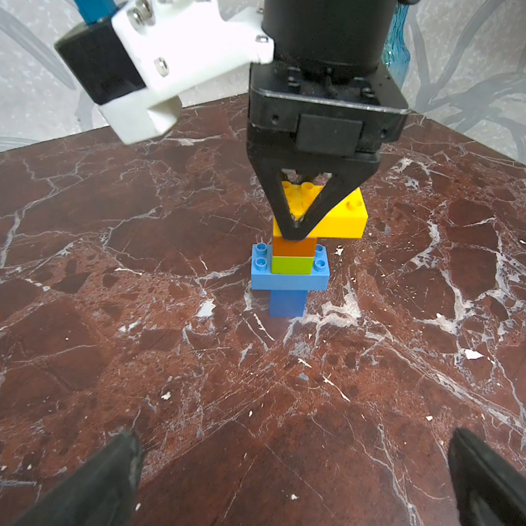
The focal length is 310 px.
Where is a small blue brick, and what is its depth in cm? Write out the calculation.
Position in the image: (288, 302)
Edges: (269, 303), (305, 303)
Size in the image = 305 - 269 = 36 px
Actual size: about 3.3 cm
Distance from the camera = focal length * actual size / size in the image = 310 * 3.3 / 36 = 28.4 cm
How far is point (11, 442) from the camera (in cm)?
20.7
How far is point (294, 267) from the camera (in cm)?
24.1
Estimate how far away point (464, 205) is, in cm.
43.2
